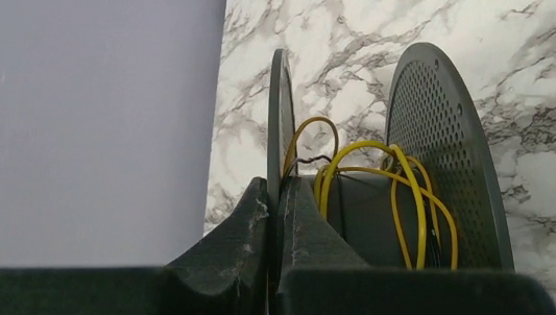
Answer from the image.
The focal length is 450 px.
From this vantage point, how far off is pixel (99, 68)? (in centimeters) Around 61.3 centimeters
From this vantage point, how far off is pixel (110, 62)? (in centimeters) Around 62.3 centimeters
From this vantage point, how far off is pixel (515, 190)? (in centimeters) Around 29.3 centimeters
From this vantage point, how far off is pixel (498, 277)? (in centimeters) Around 3.4 centimeters
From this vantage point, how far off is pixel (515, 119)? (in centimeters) Around 30.0 centimeters
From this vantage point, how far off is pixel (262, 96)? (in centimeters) Around 56.1 centimeters
